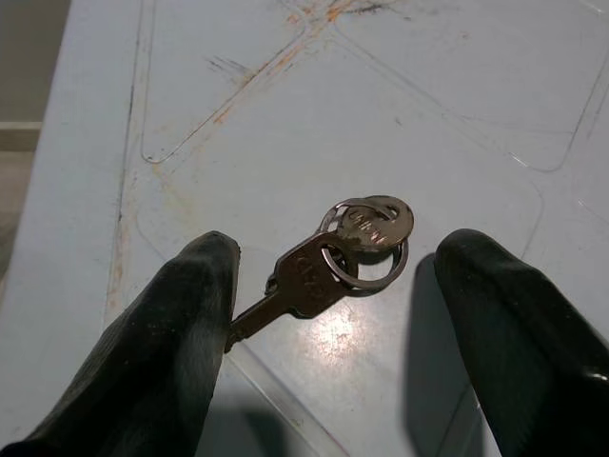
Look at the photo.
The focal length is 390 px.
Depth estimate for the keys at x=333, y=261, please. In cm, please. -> about 10cm
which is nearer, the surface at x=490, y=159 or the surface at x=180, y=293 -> the surface at x=180, y=293
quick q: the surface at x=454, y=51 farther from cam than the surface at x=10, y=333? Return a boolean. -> true
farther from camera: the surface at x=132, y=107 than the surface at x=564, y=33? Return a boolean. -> false
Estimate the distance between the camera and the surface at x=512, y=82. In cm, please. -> about 15cm
